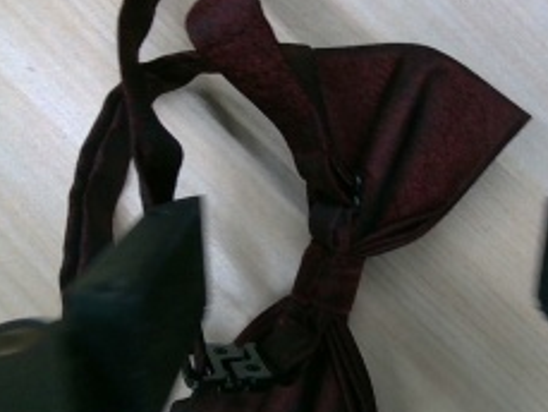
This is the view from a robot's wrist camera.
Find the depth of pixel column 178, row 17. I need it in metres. 0.151
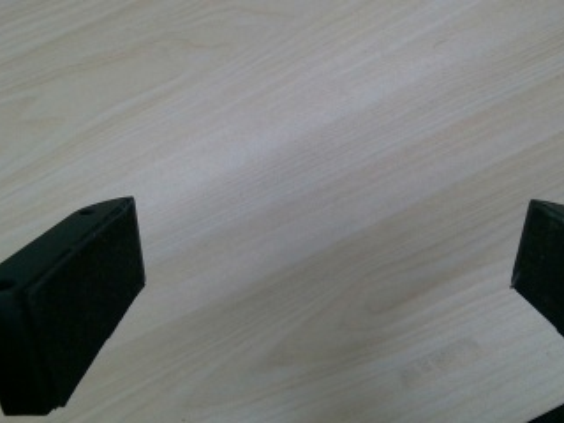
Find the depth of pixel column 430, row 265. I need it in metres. 0.182
